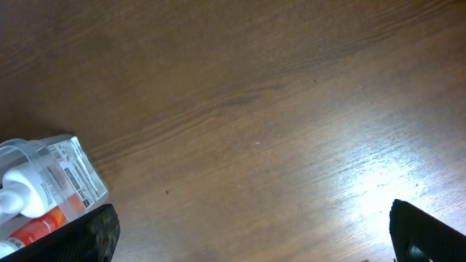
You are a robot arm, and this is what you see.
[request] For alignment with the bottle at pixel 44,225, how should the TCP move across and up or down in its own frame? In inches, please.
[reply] 9.2 inches to the left and 6.4 inches down
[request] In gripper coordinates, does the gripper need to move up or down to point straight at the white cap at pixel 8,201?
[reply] down
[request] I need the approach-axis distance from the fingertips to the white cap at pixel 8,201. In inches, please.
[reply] 5.4 inches
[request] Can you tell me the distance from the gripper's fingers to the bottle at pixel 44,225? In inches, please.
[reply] 12.7 inches
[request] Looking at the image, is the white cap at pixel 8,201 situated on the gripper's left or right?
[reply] left
